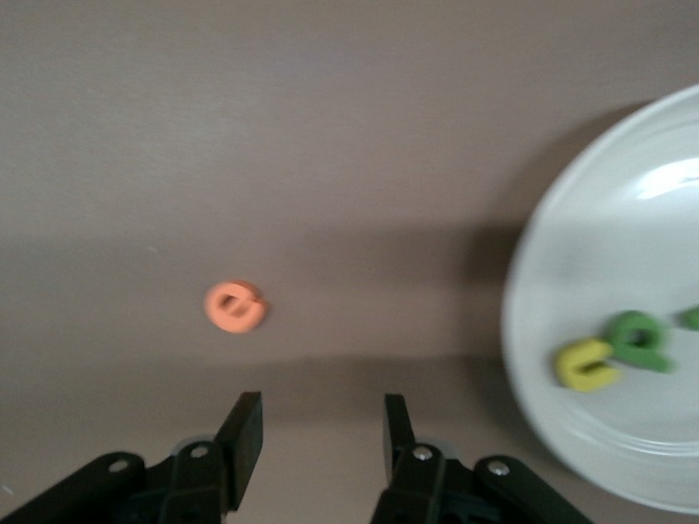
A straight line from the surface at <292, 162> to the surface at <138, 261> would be 9.5 cm long.
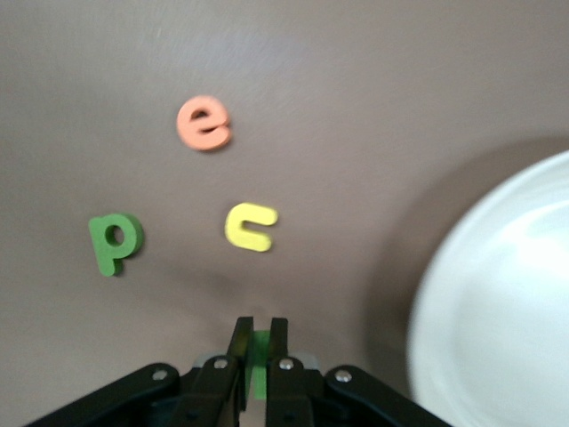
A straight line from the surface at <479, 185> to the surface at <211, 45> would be 15.7 cm long.
